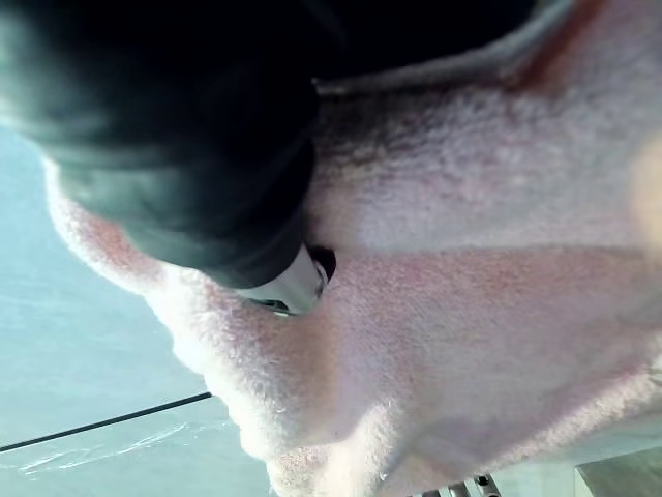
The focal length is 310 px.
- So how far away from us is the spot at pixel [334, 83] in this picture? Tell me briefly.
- Roughly 9.2 centimeters from the viewpoint.
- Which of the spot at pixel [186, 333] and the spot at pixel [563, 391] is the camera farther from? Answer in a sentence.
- It's the spot at pixel [563, 391].
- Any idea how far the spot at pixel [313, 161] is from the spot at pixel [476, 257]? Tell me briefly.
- approx 7.9 centimeters
